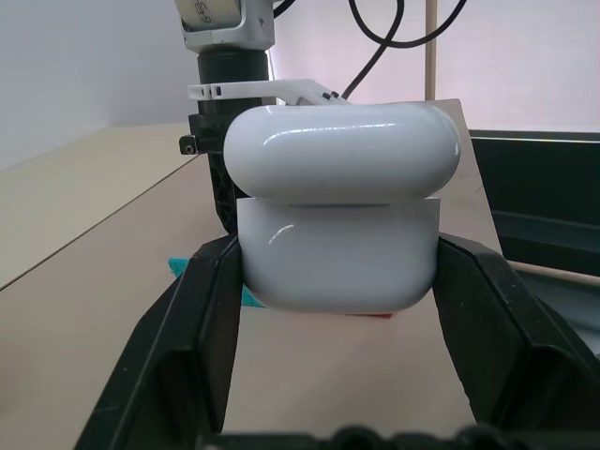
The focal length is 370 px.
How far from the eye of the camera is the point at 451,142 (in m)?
0.074

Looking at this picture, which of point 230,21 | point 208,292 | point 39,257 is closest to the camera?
point 208,292

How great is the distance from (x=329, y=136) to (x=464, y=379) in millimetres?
57

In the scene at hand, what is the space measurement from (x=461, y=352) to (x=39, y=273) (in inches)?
13.64

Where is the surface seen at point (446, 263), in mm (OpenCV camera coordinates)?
(34, 9, 86)

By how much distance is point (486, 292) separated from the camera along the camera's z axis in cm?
6.9

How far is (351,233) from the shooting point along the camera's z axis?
0.283ft

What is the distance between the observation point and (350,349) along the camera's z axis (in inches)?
7.34

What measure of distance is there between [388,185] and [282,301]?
0.125 ft

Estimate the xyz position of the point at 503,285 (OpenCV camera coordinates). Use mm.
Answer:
(37, 11, 67)

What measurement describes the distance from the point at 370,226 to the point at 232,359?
4.3cm

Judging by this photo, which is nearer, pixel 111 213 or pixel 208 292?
pixel 208 292

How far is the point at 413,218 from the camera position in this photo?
85mm

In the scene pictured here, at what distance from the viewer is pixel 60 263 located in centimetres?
31.8

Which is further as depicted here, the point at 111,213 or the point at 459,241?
the point at 111,213

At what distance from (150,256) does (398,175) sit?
0.277m

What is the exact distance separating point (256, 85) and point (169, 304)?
0.181 meters

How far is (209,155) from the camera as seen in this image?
0.250m

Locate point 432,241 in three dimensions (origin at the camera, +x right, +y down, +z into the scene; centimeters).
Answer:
(3.1, 0.4, 8.8)

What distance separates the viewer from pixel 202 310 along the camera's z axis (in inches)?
2.54

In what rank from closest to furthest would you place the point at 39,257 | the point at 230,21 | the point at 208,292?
1. the point at 208,292
2. the point at 230,21
3. the point at 39,257

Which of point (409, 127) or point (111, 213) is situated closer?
point (409, 127)

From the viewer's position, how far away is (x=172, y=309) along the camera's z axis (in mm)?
66
